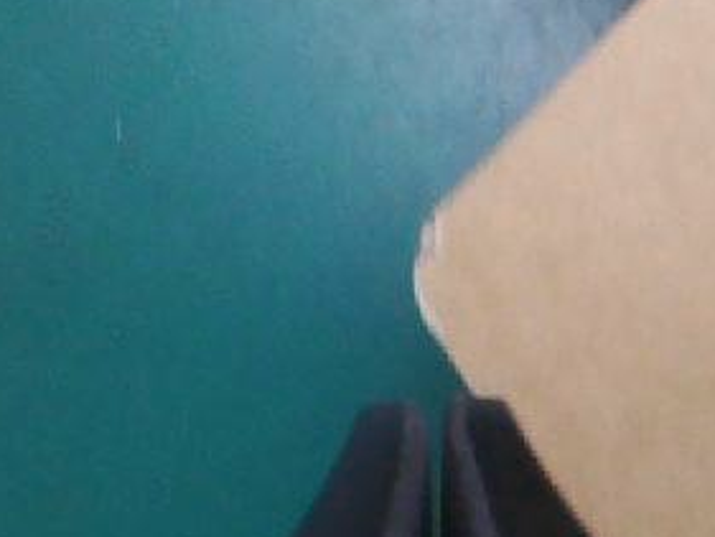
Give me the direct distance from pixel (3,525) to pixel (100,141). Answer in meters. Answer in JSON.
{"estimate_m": 0.096}
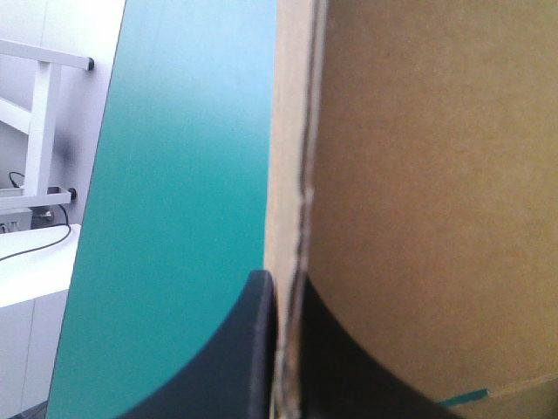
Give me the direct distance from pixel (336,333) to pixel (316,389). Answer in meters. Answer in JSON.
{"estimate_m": 0.020}
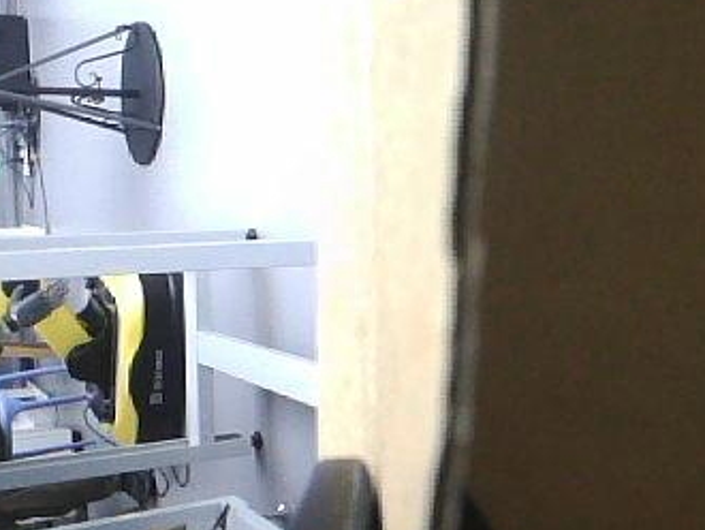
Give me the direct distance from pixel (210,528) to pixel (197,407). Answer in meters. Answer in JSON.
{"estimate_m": 0.293}
